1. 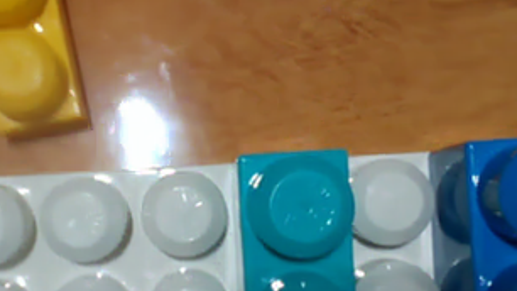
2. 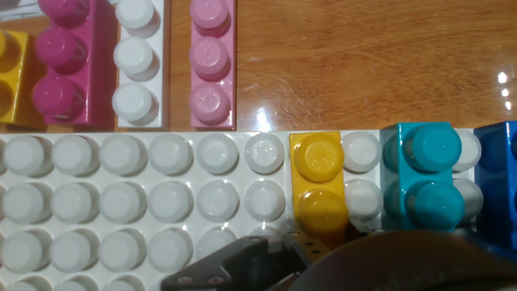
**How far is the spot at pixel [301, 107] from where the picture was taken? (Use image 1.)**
approx. 28.2 centimetres

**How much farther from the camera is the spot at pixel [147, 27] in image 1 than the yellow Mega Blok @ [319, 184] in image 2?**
8.4 centimetres

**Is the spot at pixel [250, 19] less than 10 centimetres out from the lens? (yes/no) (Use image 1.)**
no

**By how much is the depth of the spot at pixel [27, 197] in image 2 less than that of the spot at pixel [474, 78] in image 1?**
4.7 centimetres

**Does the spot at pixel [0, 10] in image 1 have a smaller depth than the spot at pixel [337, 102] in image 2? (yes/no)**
yes

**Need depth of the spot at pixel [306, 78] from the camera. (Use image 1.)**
approx. 28.3 centimetres

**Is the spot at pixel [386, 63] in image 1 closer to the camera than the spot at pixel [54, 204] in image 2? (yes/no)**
no

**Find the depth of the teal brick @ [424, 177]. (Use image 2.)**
approx. 21.3 centimetres

